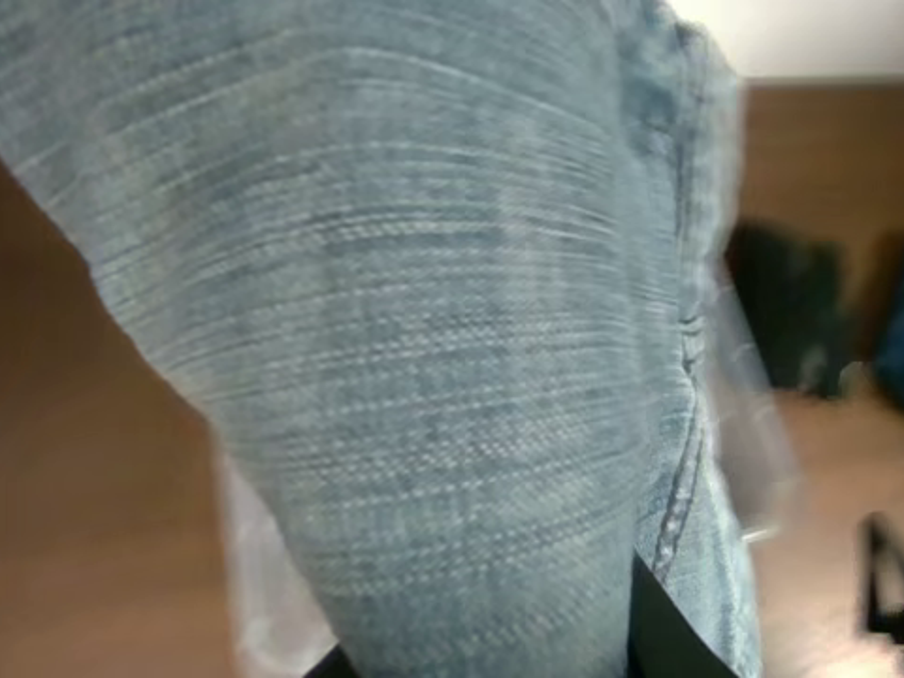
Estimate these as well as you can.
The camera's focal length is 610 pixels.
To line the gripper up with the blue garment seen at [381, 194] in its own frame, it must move 5.7 cm up.
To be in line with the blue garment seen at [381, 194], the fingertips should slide 1.5 cm to the left.
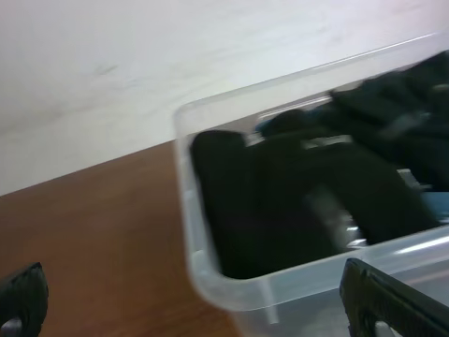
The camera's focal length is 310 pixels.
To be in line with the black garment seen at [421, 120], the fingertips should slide 18.1 cm to the right.
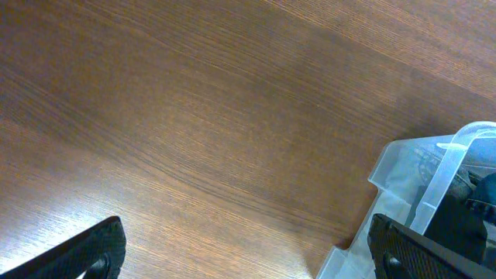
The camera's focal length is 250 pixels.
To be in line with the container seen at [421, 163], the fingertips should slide 19.0 cm to the right.
